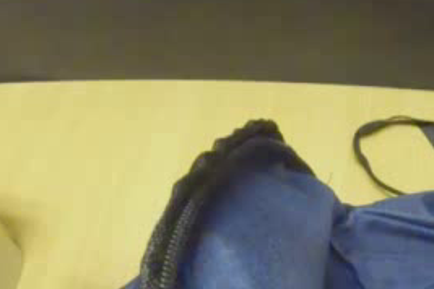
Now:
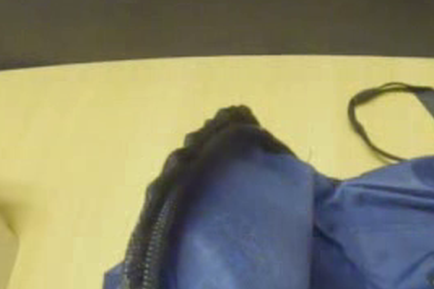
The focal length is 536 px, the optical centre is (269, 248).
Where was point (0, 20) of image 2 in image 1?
[14, 34]
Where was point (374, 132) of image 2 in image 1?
[378, 165]
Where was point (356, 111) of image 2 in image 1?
[361, 142]
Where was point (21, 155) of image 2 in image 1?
[30, 171]
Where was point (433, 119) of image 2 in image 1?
out of view
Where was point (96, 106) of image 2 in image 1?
[106, 125]
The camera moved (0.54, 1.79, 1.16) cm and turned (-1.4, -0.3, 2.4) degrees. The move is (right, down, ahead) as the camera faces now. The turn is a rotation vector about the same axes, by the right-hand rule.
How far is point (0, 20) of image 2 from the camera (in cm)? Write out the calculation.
Match in image 1: (14, 34)
Lens distortion: too large to triangulate
Depth by eye ≈ 56.9 cm
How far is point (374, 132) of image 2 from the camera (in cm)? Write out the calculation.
Match in image 1: (378, 165)
Lens distortion: too large to triangulate
Depth by eye ≈ 55.6 cm
